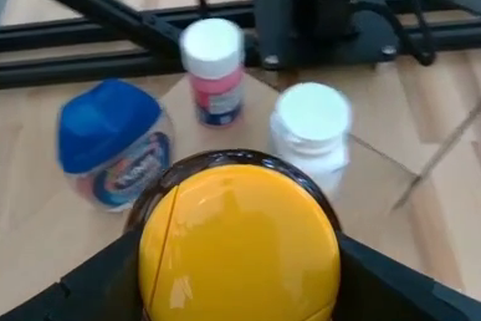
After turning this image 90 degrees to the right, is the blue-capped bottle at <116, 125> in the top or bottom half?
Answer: Top
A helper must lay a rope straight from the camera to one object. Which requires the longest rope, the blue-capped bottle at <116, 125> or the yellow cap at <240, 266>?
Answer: The blue-capped bottle
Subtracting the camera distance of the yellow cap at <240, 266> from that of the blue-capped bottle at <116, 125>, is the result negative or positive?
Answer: Positive
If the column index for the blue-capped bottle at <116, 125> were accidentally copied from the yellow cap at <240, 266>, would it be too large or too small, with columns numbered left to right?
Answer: Too large
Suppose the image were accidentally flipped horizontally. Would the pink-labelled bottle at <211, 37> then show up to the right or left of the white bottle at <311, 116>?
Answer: Right
